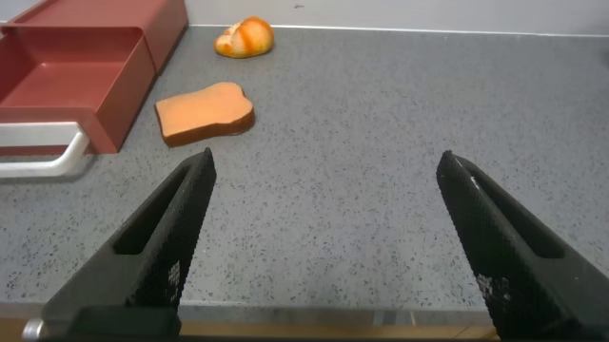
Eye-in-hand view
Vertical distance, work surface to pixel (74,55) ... 2.7 cm
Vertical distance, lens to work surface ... 25.2 cm
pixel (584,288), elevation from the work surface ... 18.9 cm
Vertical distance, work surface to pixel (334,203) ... 0.0 cm
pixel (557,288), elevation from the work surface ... 18.9 cm
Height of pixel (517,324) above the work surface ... 17.5 cm
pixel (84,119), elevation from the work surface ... 5.1 cm
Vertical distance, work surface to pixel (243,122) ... 1.6 cm
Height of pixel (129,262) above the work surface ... 18.7 cm
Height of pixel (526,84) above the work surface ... 0.0 cm
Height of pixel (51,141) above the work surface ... 2.4 cm
